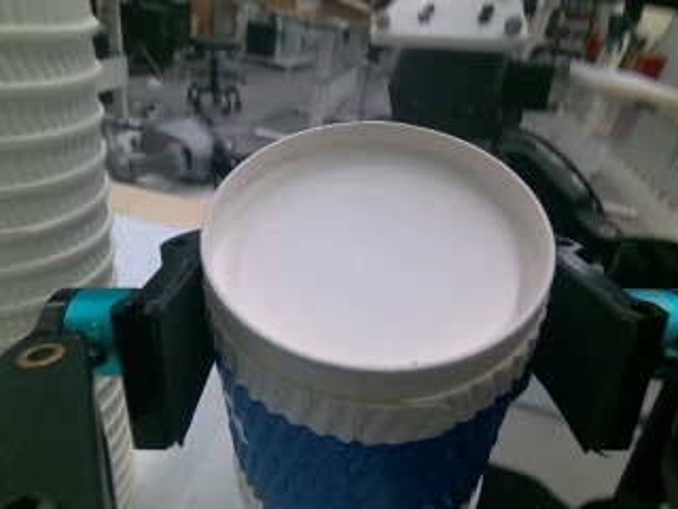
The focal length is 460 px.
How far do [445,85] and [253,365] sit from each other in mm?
133

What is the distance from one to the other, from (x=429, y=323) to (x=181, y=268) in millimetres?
44

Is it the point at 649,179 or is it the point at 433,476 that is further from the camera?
the point at 649,179

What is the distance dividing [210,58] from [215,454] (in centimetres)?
307.4

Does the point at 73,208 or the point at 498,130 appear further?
the point at 498,130

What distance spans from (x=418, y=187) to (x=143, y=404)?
0.204 ft

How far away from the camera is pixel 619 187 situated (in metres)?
3.12

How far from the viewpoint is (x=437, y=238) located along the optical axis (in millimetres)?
81

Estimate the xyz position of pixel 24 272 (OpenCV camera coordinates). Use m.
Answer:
(-0.107, 0.006, 0.152)

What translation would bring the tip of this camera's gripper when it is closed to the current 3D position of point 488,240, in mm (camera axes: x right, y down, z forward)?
(20, -10, -33)

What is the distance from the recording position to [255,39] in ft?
14.51

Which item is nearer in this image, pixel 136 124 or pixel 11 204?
pixel 11 204

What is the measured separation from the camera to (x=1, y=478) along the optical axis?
0.149 ft

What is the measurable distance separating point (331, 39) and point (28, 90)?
272.2 centimetres

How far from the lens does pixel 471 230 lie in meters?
0.08

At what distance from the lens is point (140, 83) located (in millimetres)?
3188

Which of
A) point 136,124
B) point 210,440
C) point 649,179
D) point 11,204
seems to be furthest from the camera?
point 649,179

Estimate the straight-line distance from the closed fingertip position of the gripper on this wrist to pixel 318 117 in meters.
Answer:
2.80

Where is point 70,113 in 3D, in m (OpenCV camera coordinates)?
(-0.087, -0.046, 0.146)

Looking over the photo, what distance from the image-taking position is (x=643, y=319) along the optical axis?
7.0 cm

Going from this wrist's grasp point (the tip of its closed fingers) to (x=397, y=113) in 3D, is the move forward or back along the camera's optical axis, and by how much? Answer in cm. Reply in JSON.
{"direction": "forward", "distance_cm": 6.9}

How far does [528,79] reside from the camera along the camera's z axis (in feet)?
0.54

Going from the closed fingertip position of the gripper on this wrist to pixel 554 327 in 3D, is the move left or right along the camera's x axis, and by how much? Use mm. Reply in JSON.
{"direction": "right", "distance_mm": 33}

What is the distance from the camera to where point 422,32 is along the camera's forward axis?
155 millimetres

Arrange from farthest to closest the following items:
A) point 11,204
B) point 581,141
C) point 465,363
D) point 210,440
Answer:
point 581,141
point 210,440
point 11,204
point 465,363

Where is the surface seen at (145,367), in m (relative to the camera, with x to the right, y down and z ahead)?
(-0.031, 0.018, 0.072)

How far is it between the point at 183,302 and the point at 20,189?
3.92 inches
